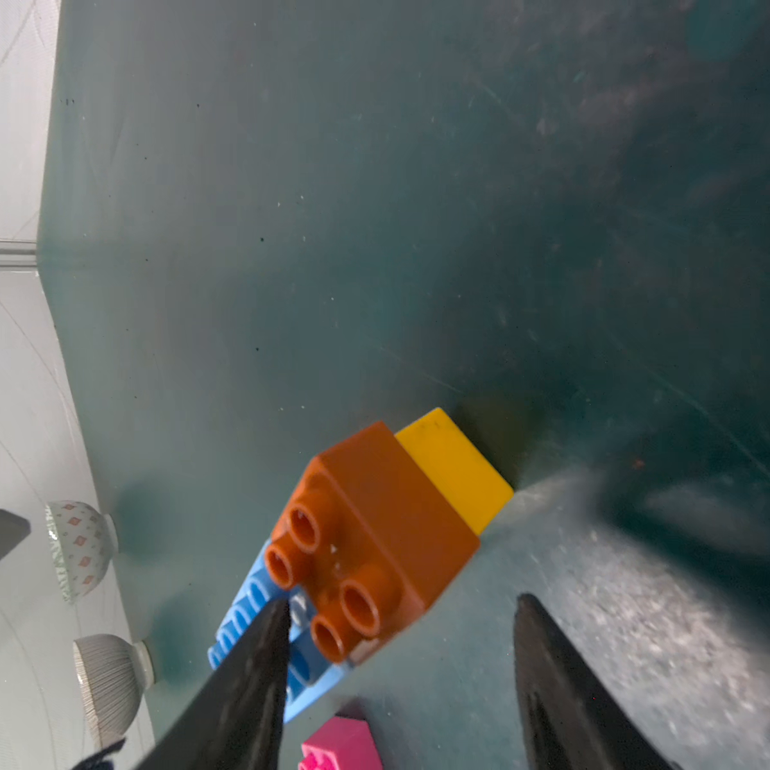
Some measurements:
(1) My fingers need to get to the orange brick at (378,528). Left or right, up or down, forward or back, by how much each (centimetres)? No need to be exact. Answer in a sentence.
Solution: Getting the fingertips onto the orange brick at (378,528) requires moving 0 cm left, 3 cm up and 0 cm back.
